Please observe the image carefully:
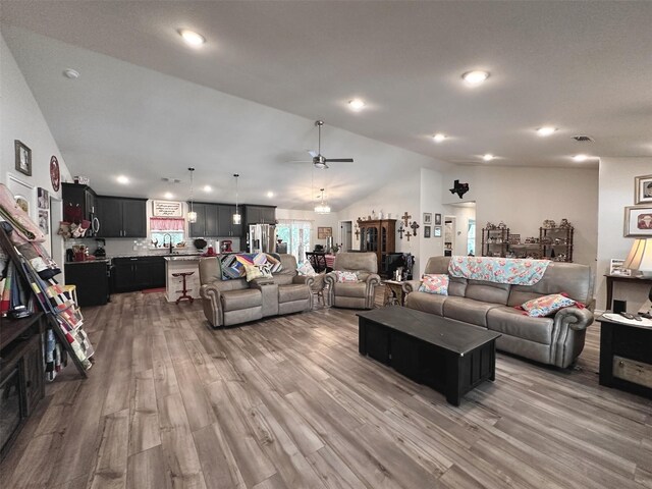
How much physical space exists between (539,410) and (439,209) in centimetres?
677

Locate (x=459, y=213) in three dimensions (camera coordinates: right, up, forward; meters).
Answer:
(4.41, 1.02, 9.03)

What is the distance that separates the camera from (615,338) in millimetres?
2387

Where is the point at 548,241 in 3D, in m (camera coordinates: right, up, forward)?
(4.84, 0.06, 5.97)

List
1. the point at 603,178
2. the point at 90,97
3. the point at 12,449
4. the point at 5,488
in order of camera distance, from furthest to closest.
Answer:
the point at 603,178 > the point at 90,97 > the point at 12,449 > the point at 5,488

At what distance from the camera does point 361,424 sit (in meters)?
1.94

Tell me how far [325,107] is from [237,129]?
205 centimetres

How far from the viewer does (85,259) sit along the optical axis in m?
5.31

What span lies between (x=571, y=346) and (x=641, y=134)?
2.71 meters

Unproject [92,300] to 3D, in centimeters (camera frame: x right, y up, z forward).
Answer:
(-439, -104, 515)

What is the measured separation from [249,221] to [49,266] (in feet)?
20.0

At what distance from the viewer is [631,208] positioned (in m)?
4.19

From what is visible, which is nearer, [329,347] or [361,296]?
[329,347]

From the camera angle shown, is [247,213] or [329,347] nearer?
[329,347]

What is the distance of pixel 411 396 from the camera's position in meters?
2.29

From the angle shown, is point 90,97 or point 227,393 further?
point 90,97

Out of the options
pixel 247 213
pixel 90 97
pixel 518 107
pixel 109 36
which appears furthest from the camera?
pixel 247 213

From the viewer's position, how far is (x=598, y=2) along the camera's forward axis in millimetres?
1424

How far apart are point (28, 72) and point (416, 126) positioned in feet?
15.2

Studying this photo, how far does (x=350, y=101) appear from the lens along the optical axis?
10.3ft

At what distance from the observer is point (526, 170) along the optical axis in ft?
21.4

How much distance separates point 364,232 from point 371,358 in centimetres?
649

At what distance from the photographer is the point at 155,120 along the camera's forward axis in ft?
13.8
